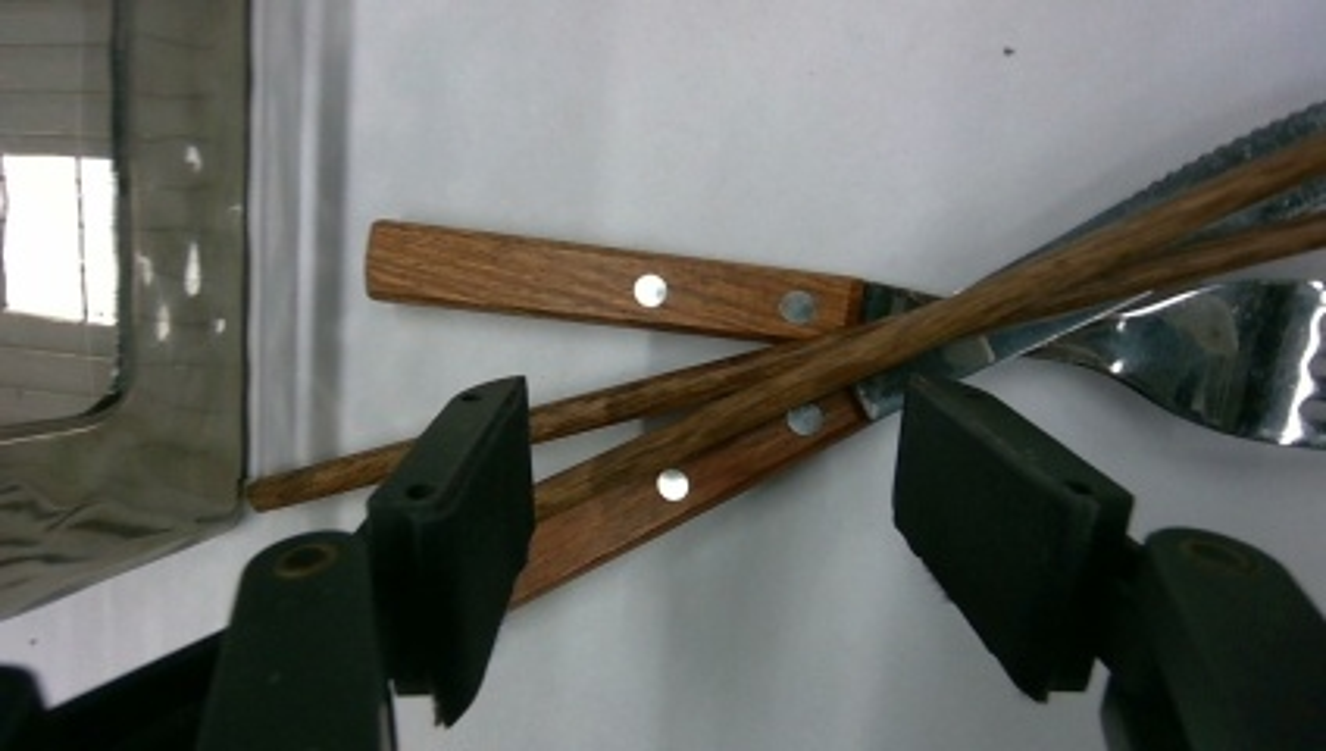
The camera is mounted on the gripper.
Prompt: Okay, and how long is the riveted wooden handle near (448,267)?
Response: roughly 9.7cm

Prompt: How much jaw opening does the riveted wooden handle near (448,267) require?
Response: roughly 1.4cm

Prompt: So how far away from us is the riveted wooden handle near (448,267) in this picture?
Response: roughly 13.5cm

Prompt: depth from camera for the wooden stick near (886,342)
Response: roughly 10.4cm

